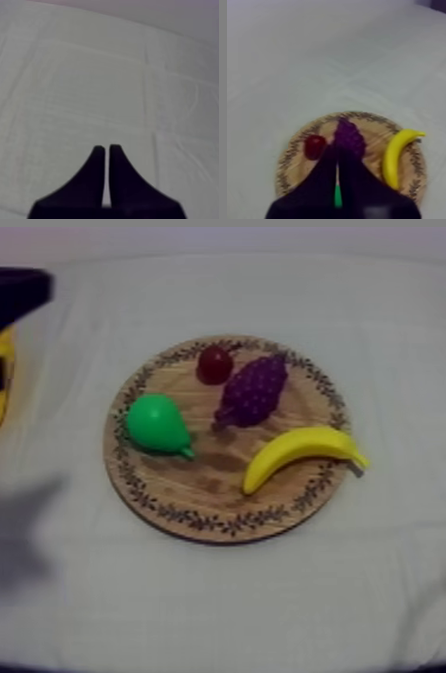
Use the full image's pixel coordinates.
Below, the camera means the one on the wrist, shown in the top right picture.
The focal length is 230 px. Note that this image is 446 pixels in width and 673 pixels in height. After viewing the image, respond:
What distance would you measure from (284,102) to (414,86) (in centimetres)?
41.0

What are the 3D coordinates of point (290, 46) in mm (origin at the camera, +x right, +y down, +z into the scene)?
(-165, -227, 784)

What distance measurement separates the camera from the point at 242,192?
464 millimetres

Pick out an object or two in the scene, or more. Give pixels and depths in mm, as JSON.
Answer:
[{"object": "board", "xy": [291, 164], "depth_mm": 511}, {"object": "banana", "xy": [396, 157], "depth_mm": 454}]

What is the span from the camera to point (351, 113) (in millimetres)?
607

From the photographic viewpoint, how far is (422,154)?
48.1 centimetres

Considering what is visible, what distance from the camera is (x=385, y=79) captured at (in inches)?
28.29

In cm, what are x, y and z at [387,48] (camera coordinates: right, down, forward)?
(20.5, -24.7, 86.9)

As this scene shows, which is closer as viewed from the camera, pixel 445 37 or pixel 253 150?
pixel 253 150

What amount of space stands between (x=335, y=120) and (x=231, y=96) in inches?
14.19

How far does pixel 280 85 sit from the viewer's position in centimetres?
74.7

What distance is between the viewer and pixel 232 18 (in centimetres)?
57.1

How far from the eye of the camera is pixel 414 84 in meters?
0.685

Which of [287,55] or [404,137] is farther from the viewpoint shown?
[287,55]

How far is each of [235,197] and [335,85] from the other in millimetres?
446

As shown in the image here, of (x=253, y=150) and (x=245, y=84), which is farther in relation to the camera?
(x=245, y=84)

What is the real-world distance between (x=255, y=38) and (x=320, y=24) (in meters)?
0.289

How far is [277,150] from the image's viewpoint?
55.3cm
